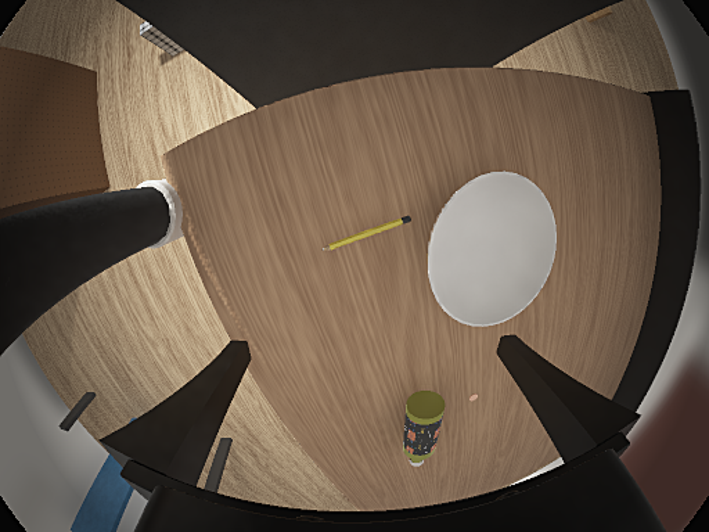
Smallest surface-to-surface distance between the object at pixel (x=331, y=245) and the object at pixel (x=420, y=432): 27.3 centimetres
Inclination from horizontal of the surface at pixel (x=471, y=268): 3 deg
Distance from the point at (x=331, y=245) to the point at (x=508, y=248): 24.4 centimetres
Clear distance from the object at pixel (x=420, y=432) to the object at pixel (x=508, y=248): 15.8 centimetres
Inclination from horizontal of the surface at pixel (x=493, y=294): 44 deg
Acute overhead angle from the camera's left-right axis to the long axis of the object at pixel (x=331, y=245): 20 deg
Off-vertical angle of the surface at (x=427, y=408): 0 deg
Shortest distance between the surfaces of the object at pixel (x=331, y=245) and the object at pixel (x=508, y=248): 3.2 centimetres
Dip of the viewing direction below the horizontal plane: 71 deg
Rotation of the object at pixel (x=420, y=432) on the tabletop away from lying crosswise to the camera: 85 deg
